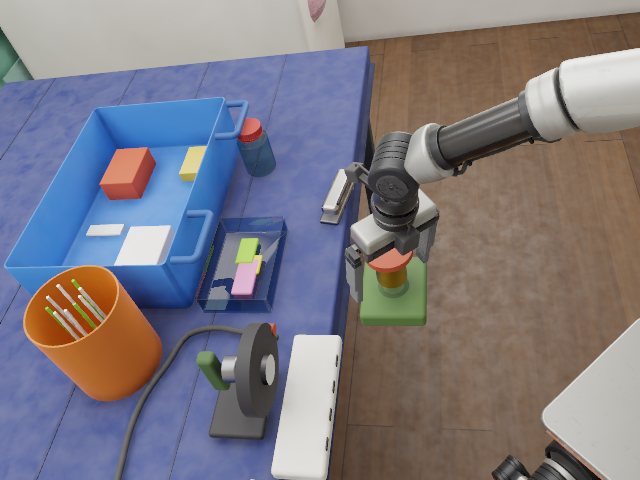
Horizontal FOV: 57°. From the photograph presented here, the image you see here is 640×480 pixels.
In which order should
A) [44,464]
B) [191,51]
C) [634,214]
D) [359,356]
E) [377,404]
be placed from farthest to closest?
[191,51]
[634,214]
[359,356]
[377,404]
[44,464]

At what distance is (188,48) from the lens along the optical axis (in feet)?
7.77

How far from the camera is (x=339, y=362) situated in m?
1.07

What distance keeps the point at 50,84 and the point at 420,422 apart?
159.2 cm

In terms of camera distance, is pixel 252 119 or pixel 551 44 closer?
pixel 252 119

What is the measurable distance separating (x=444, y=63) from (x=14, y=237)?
211.8cm

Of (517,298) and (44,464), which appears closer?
(44,464)

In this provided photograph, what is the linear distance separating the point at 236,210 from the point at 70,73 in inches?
61.65

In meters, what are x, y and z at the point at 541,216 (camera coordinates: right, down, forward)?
(0.803, -0.085, 2.156)

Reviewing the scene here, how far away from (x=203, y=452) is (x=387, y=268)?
448 mm

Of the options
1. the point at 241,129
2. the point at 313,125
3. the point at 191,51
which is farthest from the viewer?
the point at 191,51

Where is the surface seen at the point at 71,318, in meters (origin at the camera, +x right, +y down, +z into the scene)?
(-0.424, 0.134, 1.014)

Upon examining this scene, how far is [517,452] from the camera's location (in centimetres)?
164.1

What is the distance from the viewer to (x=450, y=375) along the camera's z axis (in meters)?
1.83

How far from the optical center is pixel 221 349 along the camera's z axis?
3.791 feet

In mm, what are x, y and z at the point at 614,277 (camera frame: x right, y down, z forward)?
(959, 122, 1937)

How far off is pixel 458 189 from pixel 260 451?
1563mm

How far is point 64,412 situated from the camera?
112.9cm

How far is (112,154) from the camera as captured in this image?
1.60 meters

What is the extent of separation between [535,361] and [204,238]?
1152 mm

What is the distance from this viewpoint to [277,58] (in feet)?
5.90

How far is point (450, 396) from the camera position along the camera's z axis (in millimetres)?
1782

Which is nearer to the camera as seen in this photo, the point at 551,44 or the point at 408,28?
the point at 551,44
